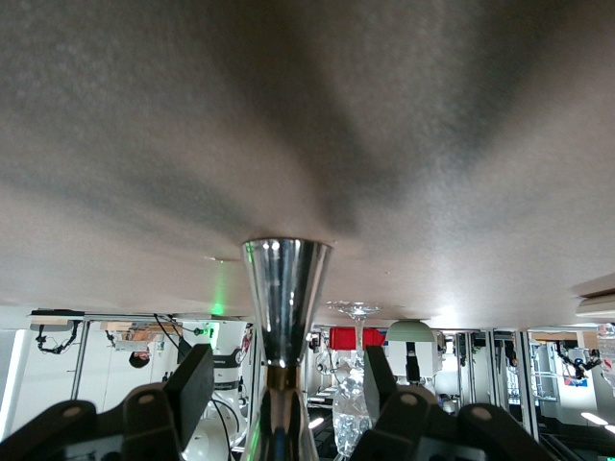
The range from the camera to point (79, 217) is 12.3 cm.
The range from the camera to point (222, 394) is 108.5 cm.
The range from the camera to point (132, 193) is 10.0 cm.
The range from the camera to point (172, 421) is 9.8 cm.
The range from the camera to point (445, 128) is 6.5 cm.
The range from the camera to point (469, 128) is 6.4 cm.
